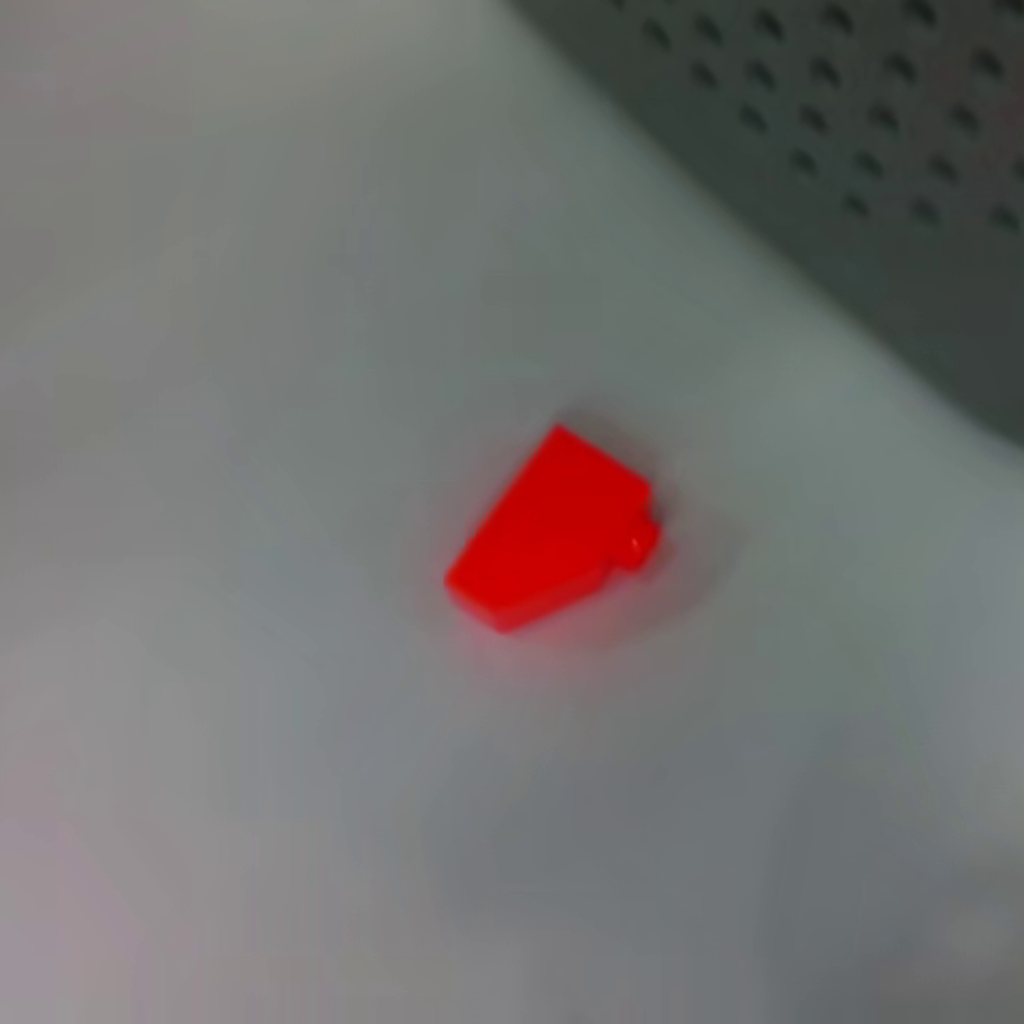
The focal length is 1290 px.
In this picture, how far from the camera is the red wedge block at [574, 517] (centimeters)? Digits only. 20.7
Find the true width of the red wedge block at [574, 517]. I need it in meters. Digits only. 0.021
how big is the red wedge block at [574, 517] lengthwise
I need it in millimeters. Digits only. 33
